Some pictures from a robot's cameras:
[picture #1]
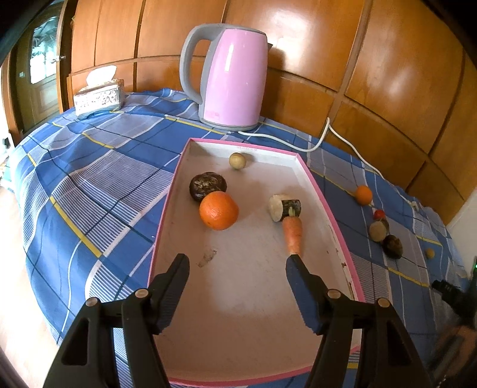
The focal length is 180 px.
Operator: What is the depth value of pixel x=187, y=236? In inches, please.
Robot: Around 7.2 inches.
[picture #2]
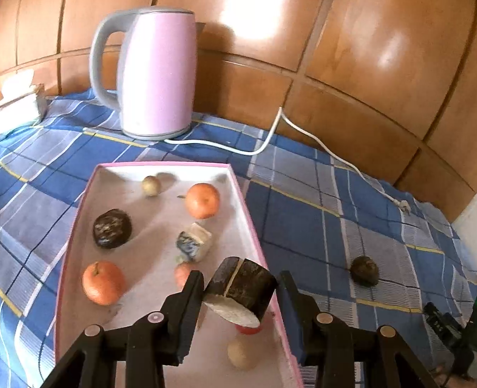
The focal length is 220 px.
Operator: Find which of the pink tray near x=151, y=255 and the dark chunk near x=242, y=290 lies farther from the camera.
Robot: The pink tray.
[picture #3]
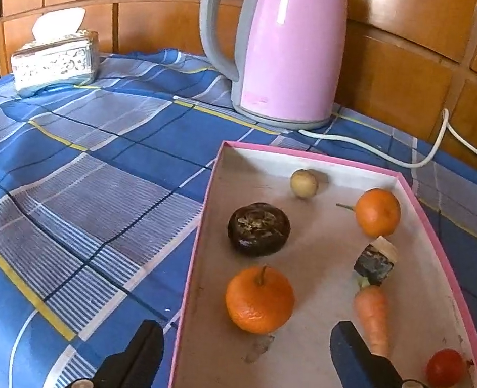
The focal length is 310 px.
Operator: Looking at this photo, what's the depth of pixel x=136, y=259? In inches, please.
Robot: Around 8.2 inches.
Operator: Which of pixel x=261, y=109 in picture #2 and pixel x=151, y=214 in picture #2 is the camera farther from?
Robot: Pixel x=261, y=109 in picture #2.
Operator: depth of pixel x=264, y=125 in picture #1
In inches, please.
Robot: Around 17.4 inches.
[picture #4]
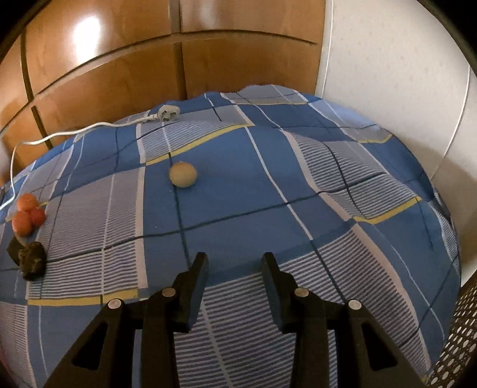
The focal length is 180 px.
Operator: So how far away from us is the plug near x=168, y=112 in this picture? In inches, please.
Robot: Around 10.3 inches.
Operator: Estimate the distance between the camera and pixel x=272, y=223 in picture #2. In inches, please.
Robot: Around 11.4 inches.
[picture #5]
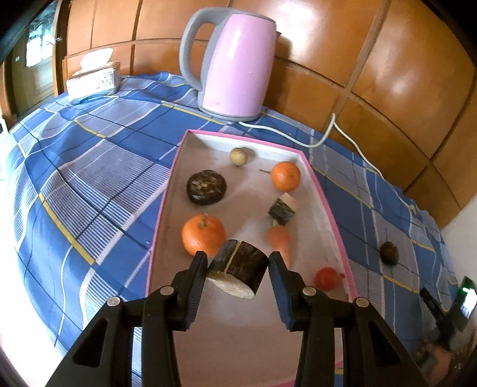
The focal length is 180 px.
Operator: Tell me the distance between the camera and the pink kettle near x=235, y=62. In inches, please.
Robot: Around 10.1 inches.
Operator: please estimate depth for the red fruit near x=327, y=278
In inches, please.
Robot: Around 6.2 inches.
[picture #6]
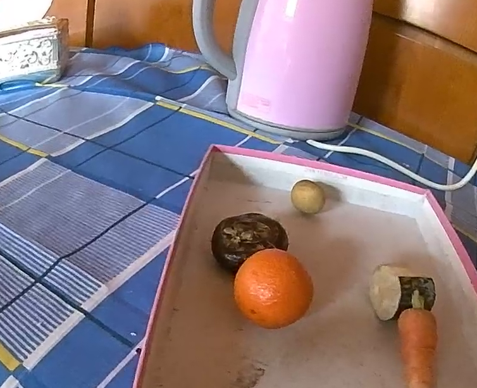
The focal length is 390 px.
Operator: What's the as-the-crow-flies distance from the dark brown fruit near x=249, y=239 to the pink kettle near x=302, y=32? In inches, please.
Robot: Around 9.8 inches.
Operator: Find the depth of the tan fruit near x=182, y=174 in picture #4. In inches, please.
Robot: Around 6.5 inches.
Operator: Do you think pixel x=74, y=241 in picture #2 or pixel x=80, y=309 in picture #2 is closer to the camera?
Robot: Pixel x=80, y=309 in picture #2.
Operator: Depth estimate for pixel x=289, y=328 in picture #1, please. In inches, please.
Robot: Around 5.2 inches.
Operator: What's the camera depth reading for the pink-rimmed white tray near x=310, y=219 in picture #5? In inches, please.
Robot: Around 9.0 inches.
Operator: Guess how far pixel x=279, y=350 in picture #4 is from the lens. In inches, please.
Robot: Around 3.4 inches.
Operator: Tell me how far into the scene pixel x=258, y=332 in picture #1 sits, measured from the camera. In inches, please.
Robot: Around 5.0 inches.
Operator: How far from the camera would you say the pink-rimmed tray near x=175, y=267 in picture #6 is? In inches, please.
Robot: Around 7.9 inches.
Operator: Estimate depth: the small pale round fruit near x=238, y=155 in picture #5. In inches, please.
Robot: Around 9.6 inches.
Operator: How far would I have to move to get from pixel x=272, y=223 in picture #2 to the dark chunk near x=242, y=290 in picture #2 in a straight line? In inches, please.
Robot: Around 7.9 inches.
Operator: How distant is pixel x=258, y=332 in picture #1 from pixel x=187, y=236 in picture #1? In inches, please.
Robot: Around 4.5 inches.
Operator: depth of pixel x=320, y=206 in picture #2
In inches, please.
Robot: Around 13.7 inches.
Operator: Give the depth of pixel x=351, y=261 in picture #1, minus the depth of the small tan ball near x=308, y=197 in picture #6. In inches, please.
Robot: -4.7 inches.
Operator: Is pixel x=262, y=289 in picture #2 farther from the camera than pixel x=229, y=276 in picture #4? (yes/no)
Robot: No.
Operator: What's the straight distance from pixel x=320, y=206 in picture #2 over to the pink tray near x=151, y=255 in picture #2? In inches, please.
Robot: Around 10.7 inches.
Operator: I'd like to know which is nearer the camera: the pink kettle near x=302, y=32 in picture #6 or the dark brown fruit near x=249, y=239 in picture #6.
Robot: The dark brown fruit.
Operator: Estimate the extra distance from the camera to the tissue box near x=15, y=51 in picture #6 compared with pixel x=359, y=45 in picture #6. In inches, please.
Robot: Around 4.7 inches.
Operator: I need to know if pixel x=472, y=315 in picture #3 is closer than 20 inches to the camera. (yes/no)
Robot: Yes.
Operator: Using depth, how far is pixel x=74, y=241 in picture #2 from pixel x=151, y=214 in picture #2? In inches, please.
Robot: Around 3.9 inches.
